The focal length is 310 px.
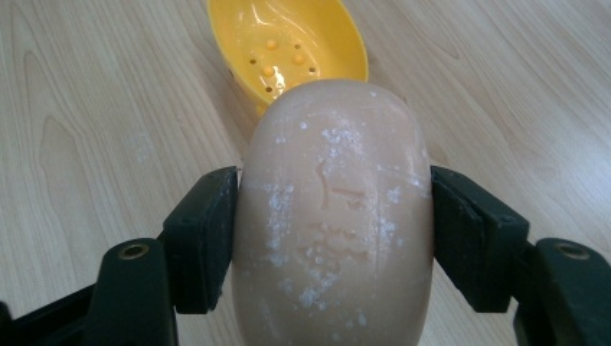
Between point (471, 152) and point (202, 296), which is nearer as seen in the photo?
point (202, 296)

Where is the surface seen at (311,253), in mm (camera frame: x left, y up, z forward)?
(-2, -18, 71)

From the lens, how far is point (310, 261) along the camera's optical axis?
0.231ft

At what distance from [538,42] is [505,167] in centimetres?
12.3

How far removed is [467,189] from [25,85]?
27.7cm

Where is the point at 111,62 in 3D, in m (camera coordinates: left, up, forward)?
(0.139, 0.079, 0.224)

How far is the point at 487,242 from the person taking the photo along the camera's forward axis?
0.07 metres

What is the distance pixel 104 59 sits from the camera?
0.22 meters

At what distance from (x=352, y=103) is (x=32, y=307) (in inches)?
8.00

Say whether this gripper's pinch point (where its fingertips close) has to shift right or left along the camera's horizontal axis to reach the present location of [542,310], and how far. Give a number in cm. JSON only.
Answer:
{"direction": "right", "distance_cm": 3.6}

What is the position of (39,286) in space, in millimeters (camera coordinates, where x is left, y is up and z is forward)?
(148, -63, 173)

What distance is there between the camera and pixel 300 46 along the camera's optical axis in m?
0.20

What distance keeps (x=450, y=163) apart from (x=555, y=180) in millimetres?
72

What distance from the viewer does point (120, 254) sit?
0.06m

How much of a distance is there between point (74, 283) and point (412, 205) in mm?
192

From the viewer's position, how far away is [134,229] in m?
0.19

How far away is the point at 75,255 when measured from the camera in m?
0.18

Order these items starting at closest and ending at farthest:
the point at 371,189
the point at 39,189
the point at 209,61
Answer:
the point at 371,189 → the point at 39,189 → the point at 209,61

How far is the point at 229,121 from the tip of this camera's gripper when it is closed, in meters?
0.12

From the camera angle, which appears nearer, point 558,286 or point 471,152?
point 558,286

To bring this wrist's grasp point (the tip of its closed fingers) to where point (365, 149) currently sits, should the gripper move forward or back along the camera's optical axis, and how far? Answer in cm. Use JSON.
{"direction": "back", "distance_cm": 3.3}

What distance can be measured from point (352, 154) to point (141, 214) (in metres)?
0.16

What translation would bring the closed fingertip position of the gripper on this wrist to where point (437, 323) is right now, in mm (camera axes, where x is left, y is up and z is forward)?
(-66, -79, 64)

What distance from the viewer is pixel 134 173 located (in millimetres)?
198

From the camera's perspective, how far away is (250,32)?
0.20 metres

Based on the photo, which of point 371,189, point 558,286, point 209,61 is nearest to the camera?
point 558,286

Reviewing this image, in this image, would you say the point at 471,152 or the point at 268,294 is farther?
the point at 471,152
